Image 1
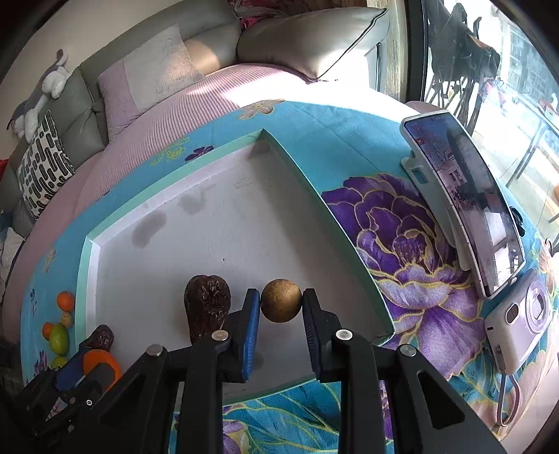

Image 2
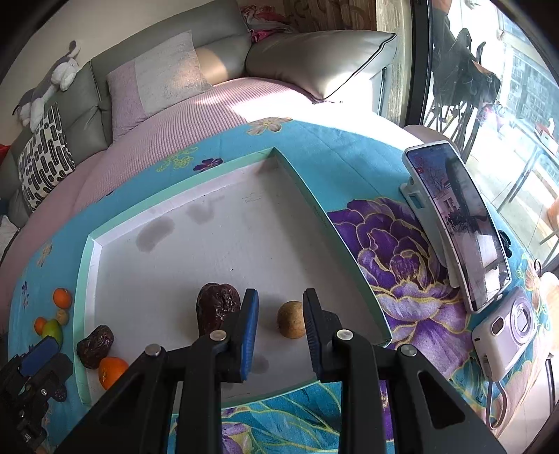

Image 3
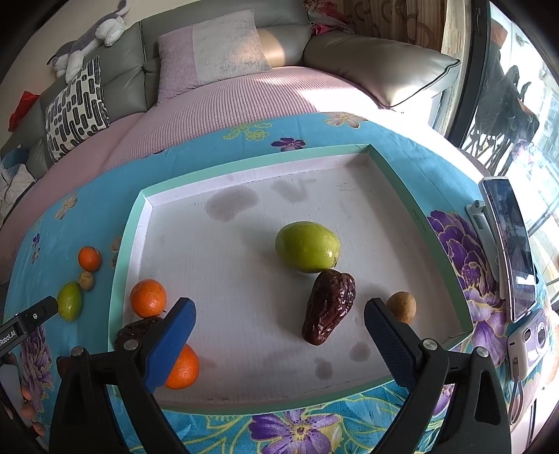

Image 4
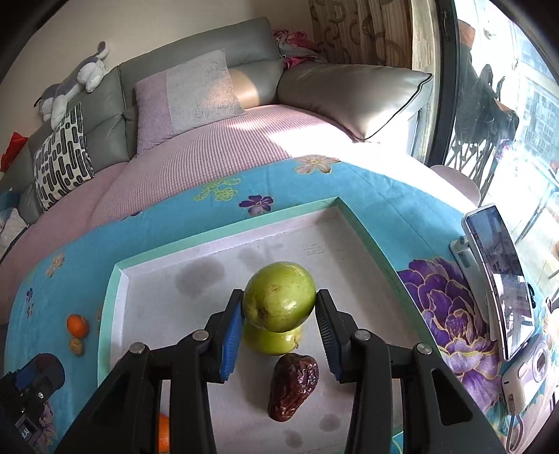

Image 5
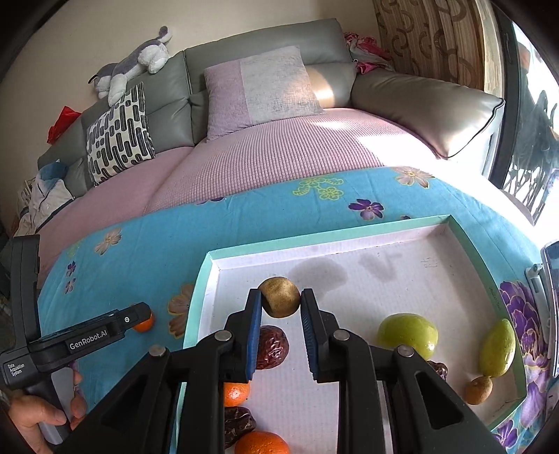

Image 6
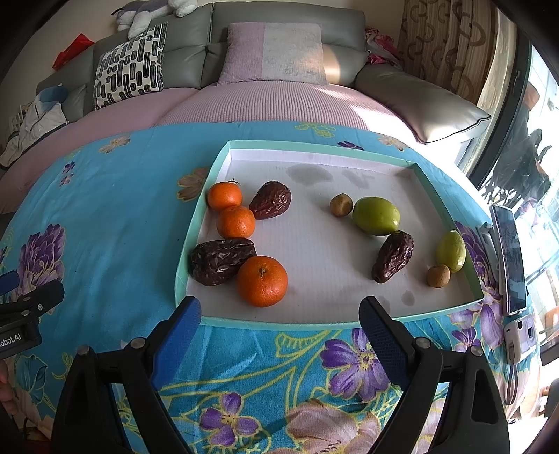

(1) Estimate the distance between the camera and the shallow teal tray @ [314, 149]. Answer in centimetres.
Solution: 27.2 cm
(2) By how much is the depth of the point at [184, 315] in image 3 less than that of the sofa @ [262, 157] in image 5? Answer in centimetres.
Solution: 33.8 cm
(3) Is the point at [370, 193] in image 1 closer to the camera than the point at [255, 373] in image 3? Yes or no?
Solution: no
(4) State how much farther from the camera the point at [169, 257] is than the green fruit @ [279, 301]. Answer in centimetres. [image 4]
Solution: 13.0 cm
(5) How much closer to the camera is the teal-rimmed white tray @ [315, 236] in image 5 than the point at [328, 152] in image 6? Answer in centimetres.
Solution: 5.8 cm
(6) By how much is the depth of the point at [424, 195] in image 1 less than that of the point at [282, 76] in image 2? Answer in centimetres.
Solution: 33.2 cm
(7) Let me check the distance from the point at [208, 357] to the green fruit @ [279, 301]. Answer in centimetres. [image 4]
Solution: 4.3 cm
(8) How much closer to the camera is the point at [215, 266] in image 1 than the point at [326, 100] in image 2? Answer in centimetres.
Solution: 22.8 cm
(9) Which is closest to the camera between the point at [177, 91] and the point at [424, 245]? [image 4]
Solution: the point at [424, 245]
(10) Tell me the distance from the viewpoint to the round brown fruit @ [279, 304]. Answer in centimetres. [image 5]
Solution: 11.4 cm
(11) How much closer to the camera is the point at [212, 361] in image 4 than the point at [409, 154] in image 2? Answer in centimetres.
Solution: 9.3 cm
